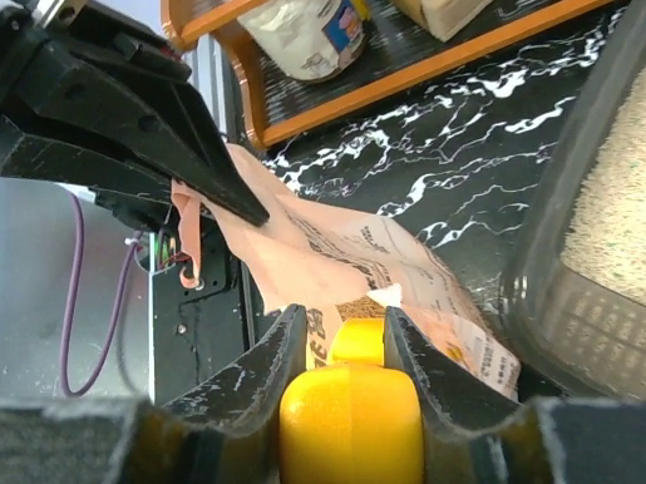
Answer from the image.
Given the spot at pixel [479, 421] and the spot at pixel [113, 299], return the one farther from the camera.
spot at pixel [113, 299]

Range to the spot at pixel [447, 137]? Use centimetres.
50.1

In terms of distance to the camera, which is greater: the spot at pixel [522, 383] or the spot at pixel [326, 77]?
spot at pixel [326, 77]

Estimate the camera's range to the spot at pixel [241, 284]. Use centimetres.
55.6

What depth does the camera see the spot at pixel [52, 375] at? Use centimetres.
63.9

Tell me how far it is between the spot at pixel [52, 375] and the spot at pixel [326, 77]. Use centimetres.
50.5

